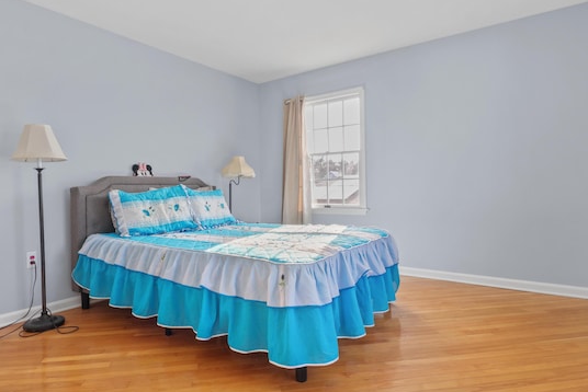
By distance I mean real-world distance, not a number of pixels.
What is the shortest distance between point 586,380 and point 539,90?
2.56 metres

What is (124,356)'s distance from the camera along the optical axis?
216 cm

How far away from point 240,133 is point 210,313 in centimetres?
323

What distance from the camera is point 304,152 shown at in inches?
188

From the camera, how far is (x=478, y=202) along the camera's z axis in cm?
376

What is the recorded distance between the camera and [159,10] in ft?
9.86

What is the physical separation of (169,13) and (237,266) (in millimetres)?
2393

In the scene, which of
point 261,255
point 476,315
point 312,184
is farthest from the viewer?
point 312,184

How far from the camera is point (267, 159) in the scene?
17.0 feet

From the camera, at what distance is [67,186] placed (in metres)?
3.03

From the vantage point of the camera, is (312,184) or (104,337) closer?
(104,337)

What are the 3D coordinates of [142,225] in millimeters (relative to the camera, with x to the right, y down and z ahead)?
(-1296, 247, 2968)

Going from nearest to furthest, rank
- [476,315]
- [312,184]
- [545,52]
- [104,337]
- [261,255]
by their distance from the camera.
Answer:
[261,255]
[104,337]
[476,315]
[545,52]
[312,184]

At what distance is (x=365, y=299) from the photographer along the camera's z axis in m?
2.41

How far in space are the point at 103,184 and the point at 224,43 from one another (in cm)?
191

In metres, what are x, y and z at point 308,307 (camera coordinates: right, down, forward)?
(0.07, 0.57, 1.85)

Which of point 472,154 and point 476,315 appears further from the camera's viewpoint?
point 472,154

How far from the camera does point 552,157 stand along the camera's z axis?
342 cm

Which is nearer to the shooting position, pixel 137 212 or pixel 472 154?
pixel 137 212

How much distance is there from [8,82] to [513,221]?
4577 mm

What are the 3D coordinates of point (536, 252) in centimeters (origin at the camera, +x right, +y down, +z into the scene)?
(227, 53, 351)

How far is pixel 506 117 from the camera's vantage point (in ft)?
11.8

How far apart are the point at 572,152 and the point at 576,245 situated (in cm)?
83
